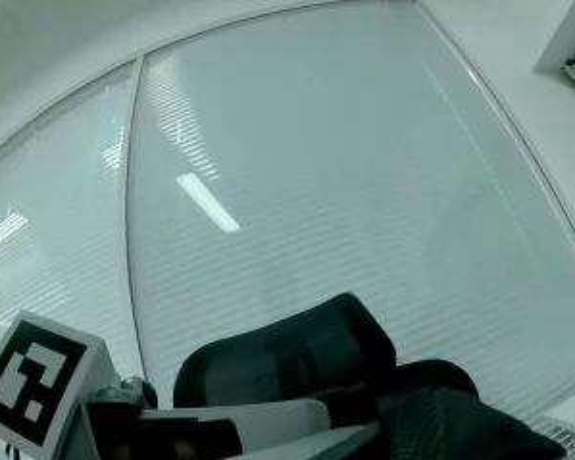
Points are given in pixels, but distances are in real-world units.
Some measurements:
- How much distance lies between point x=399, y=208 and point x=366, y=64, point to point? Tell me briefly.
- 58.1 cm
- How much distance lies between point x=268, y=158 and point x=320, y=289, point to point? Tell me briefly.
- 39.8 cm
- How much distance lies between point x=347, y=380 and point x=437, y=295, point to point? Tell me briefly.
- 33.1 cm
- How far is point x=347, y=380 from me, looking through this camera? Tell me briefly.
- 39.2 cm from the camera.
